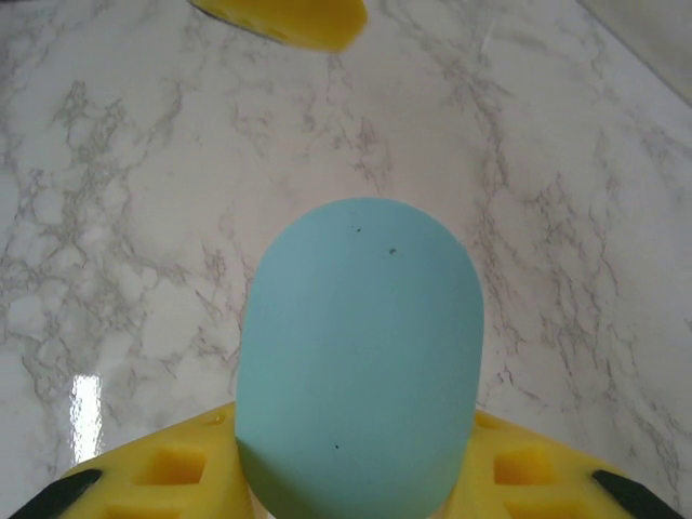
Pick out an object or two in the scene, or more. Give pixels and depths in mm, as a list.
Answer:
- teal case (359, 369): 66 mm

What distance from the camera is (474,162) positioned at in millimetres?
380

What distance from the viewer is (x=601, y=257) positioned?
33.2 centimetres

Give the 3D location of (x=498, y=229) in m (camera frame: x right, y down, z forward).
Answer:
(0.122, -0.024, 0.342)

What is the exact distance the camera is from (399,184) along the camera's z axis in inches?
14.27

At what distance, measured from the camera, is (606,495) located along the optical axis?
0.057m

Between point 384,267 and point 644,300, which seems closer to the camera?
point 384,267

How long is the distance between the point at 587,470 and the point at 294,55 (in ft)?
1.542

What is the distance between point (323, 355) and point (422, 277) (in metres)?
0.020

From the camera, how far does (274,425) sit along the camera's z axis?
0.067 m

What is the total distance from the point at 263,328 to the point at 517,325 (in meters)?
0.269

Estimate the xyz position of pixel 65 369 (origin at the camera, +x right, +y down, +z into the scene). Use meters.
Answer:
(-0.183, 0.071, 0.271)

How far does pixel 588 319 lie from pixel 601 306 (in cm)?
1.7

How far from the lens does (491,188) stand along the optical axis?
14.34 inches

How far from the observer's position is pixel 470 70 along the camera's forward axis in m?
0.449

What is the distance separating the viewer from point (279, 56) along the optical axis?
0.448 meters

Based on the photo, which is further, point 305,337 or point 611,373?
point 611,373
